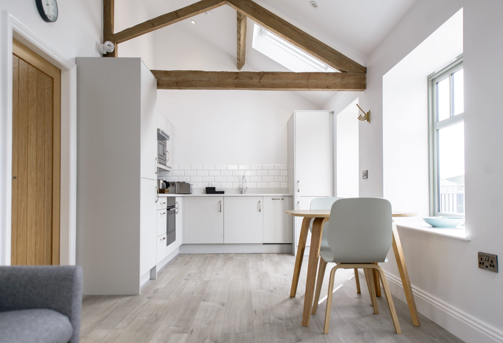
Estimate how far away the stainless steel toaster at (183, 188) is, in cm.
511.3
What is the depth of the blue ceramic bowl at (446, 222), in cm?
239.6
